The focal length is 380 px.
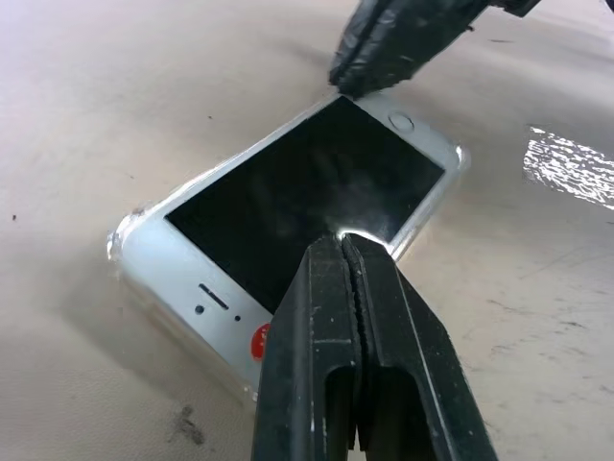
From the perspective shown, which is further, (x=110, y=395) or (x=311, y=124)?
(x=311, y=124)

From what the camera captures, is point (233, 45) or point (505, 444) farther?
point (233, 45)

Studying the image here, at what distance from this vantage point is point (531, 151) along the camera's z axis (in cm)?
16.7

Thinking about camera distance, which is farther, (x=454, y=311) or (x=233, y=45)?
(x=233, y=45)

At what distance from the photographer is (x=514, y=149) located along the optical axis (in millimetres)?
166

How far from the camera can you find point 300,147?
0.421 ft

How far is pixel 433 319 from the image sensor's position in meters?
0.064

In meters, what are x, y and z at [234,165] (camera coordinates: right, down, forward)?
(-0.023, -0.021, 0.118)

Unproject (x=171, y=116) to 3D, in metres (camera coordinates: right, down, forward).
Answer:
(-0.050, -0.043, 0.139)

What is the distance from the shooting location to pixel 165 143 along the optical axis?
132 mm

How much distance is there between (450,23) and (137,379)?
0.471 feet

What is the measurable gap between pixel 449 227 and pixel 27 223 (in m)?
0.133

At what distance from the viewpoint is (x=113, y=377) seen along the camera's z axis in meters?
0.090

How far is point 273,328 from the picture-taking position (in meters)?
0.065

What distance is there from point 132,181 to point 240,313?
60 millimetres

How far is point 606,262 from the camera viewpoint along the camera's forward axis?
134 mm
